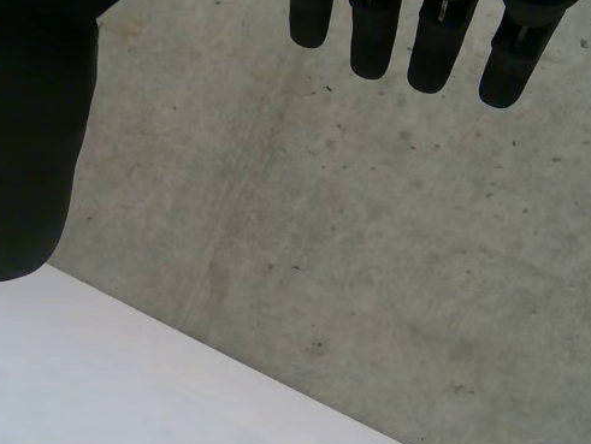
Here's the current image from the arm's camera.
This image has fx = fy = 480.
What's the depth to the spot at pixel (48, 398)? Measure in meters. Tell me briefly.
I'd estimate 0.435m.
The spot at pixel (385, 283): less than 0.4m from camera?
No
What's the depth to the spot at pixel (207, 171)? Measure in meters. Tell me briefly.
Its depth is about 0.727m.
